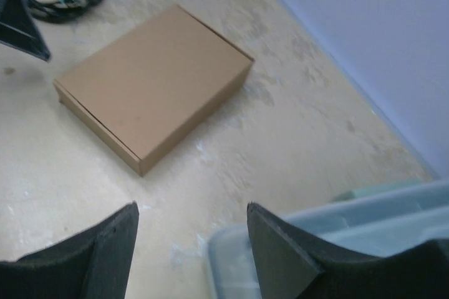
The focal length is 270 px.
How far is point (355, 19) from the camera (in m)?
0.519
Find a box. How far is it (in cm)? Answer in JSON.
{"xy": [154, 84], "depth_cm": 40.6}
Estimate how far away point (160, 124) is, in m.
0.379
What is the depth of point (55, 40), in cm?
49.6
